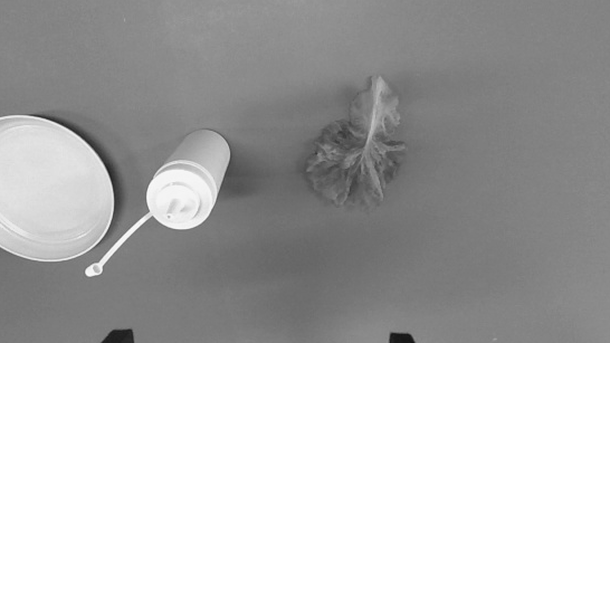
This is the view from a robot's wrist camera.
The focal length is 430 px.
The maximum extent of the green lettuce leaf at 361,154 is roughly 15.9cm.
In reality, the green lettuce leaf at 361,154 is 10.6cm wide.
